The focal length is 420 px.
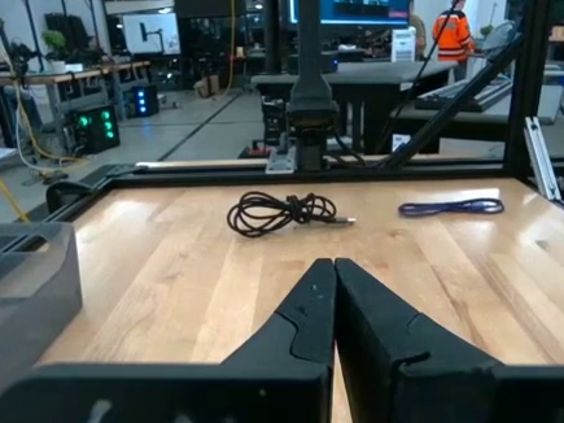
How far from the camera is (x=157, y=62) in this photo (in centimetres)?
598.0

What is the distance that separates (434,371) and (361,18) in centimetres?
142.2

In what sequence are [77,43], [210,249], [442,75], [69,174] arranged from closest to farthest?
[210,249]
[442,75]
[69,174]
[77,43]

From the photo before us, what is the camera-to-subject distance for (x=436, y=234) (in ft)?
1.759

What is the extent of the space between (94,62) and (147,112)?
1.074 m

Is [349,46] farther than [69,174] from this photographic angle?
No

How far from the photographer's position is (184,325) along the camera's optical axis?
1.275 ft

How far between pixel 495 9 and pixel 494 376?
20.613 ft

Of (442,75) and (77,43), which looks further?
(77,43)

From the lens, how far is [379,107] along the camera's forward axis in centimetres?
104.7

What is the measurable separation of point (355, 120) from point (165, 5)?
5.645m

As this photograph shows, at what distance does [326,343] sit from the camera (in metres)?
0.065

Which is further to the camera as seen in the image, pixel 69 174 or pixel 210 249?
pixel 69 174

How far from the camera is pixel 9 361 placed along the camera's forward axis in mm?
307

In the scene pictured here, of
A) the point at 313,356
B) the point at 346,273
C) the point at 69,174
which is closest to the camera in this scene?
the point at 313,356

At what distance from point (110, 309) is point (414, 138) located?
0.548m

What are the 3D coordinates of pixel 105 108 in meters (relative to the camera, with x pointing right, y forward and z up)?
(-2.009, 4.818, 1.177)

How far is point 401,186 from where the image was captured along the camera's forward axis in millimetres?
715

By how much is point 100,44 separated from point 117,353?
6078mm

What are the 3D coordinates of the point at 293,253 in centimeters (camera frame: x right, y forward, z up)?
(1.4, 50.6, -5.1)

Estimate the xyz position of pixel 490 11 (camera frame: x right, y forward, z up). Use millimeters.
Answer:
(2637, 5177, 2529)

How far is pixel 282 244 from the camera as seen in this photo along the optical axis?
530mm

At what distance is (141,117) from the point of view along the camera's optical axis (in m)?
6.268
